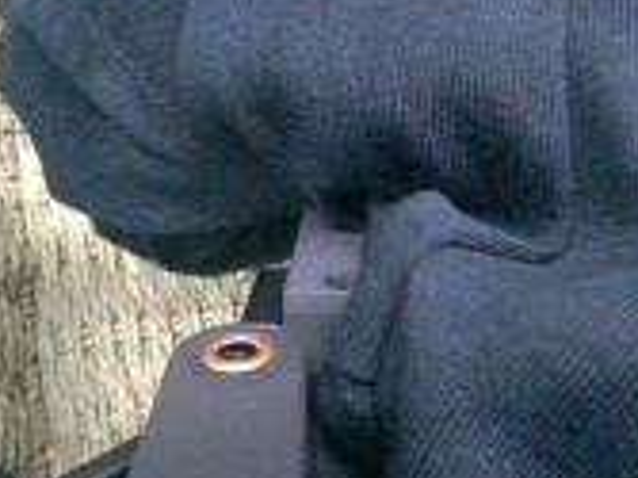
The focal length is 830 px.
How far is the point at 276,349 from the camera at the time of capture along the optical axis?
0.263 ft

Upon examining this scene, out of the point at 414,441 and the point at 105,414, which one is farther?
the point at 105,414

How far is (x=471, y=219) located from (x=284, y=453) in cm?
2.7

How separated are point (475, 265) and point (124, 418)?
0.198m

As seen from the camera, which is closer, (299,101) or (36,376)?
(299,101)

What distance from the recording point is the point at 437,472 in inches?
2.59

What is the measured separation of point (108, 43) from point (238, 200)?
0.024 m

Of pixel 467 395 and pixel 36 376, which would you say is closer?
pixel 467 395

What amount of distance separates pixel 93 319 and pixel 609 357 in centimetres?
21.5

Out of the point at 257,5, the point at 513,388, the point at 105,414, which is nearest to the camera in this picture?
the point at 513,388

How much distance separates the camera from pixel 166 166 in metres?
0.104

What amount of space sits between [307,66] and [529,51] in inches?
0.86

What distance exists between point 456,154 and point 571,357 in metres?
0.023

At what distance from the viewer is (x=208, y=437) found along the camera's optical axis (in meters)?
0.069

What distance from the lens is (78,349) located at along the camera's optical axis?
0.255 m

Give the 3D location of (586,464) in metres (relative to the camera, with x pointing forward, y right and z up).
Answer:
(0.063, 0.021, -0.018)

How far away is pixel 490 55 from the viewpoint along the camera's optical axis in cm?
7.5

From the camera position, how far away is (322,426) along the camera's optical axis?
0.079 meters

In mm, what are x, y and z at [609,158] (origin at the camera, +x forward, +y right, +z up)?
(70, 26, 7)

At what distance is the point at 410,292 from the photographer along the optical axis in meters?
0.073

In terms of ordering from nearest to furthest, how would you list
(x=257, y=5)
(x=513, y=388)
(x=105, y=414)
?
(x=513, y=388) → (x=257, y=5) → (x=105, y=414)

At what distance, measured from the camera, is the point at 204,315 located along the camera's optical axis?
25.7 centimetres

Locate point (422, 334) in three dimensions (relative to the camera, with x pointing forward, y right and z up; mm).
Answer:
(70, 9, -8)
